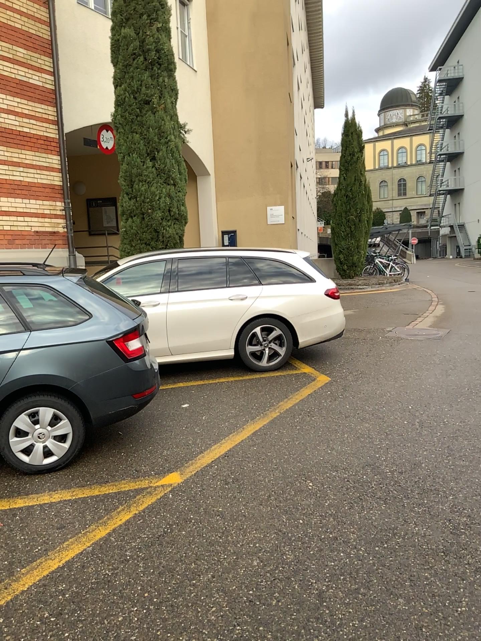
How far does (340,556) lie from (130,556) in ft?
3.56

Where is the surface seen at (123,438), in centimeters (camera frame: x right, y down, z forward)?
(-96, 103, 441)

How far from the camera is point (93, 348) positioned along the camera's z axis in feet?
12.6

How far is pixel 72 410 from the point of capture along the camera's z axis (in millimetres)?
3799

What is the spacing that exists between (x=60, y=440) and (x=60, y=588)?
1.39 m

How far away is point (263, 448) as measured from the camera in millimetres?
4074

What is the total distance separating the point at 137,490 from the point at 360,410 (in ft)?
7.09

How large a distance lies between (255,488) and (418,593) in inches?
49.7

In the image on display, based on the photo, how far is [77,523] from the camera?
10.2 ft

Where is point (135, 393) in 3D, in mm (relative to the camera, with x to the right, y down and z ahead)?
(-803, 615, 4113)

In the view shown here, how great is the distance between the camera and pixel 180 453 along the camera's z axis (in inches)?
159

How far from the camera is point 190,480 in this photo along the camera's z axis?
359 cm

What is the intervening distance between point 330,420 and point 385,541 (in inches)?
69.6

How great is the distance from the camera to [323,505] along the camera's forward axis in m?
3.19

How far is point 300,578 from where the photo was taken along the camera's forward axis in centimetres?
254

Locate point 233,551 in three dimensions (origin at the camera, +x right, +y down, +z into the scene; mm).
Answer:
(-34, 1237, 2777)

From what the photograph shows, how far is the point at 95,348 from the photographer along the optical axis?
384cm
